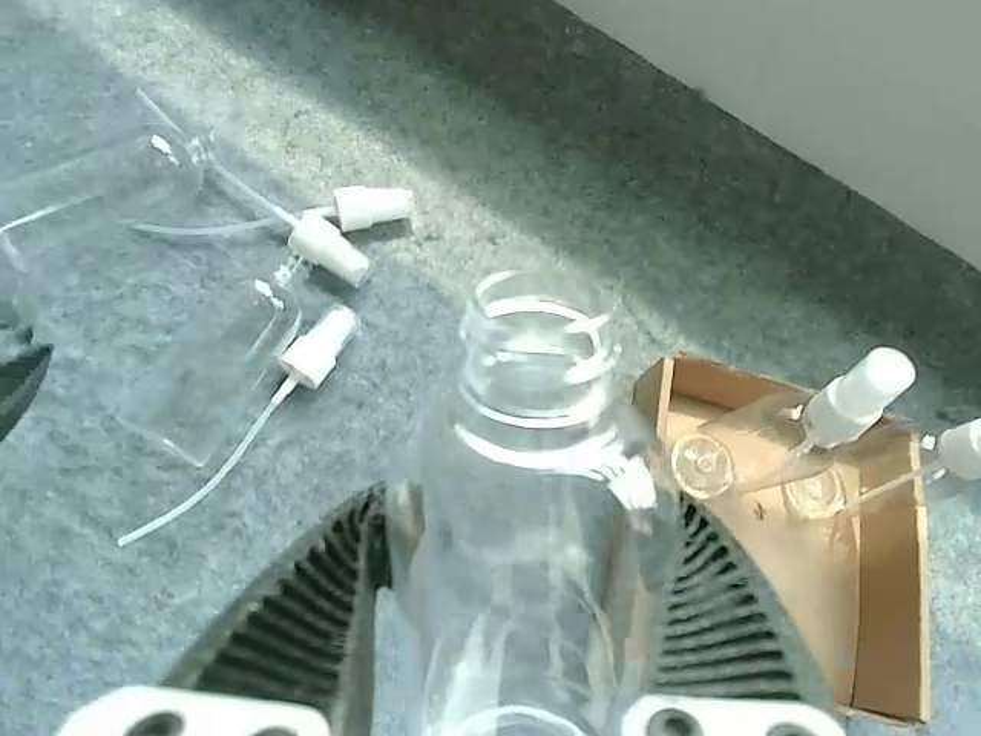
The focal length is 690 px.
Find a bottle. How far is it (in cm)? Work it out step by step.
Pixel: (537, 525)
Edges: (388, 503), (678, 503)
Span in pixels = 678 - 388 = 290 px
Real span ≈ 4.7 cm
Distance from the camera = focal length · real span / span in pixels = 690 · 4.7 / 290 = 11.2 cm
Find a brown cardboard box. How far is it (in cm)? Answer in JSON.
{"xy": [849, 578], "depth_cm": 38.5}
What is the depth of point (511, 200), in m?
0.413
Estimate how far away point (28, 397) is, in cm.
25.8
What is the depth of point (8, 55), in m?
0.363
